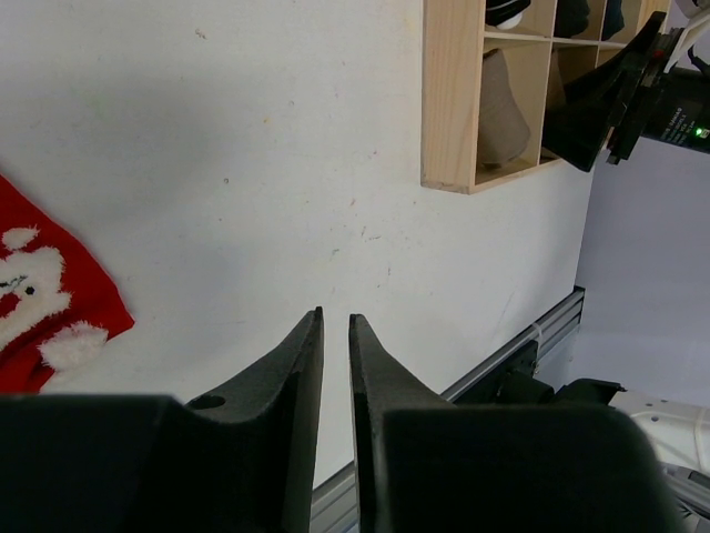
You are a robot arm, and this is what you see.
### Which of these two is further from the camera: the spot at (460, 251), the spot at (604, 122)? Use a full sentence.
Of the pair the spot at (460, 251) and the spot at (604, 122), the one farther out is the spot at (460, 251).

### Let me know whether the spot at (183, 291) is farther from the camera than 400 millimetres. Answer yes or no.
no

### Please tell me the depth of the spot at (533, 201) as seen from the camera. I need it in millimeters. Use a full sentence.
The distance from the camera to the spot at (533, 201) is 538 millimetres.

### Which lies at the greater depth: the spot at (92, 314) or the spot at (28, 21)? Use a full sentence.
Of the spot at (92, 314) and the spot at (28, 21), the one with the larger depth is the spot at (92, 314).

### In this picture, how far from the camera is the spot at (462, 107)? I need it in millimeters. Use a full sentence.
The camera sees the spot at (462, 107) at a depth of 325 millimetres.

### Distance of the spot at (92, 314) relative to the spot at (462, 107)? I need it in millimeters. Use a full sentence.
The vector from the spot at (462, 107) to the spot at (92, 314) has a length of 278 millimetres.

